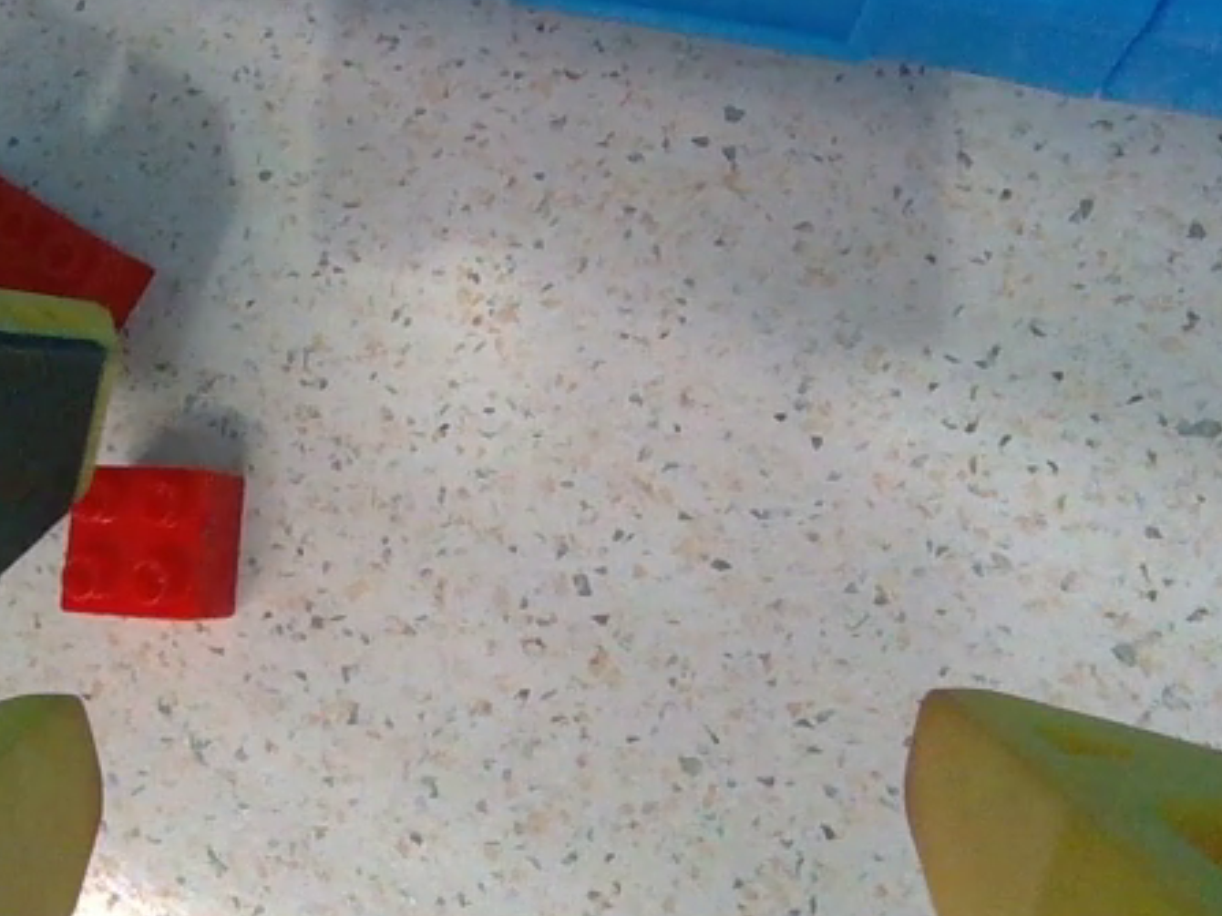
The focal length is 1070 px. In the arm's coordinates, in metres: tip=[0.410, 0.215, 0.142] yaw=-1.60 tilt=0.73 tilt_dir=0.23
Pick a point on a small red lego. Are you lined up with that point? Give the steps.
Small red lego: pixel (154, 540)
Going straight down, the gripper lands at: (639, 672)
Offset right in the picture ≈ -0.099 m
Offset up in the picture ≈ 0.027 m
Picture right, in the arm's axes = (cos(yaw), sin(yaw)) = (cos(-1.60), sin(-1.60)) = (-0.029, -1.000)
Picture up, in the arm's axes = (-sin(yaw), cos(yaw)) = (1.000, -0.029)
Move = offset right · picture right + offset up · picture up = -0.099 · (-0.029, -1.000) + 0.027 · (1.000, -0.029) = (0.030, 0.098) m
Goal = tip + move = (0.410, 0.215) + (0.030, 0.098) = (0.440, 0.313) m
Length of the move = √(0.030² + 0.098²) = 0.102 m
Lined up (within 0.02 m)? 0.102 ≥ 0.02, so no
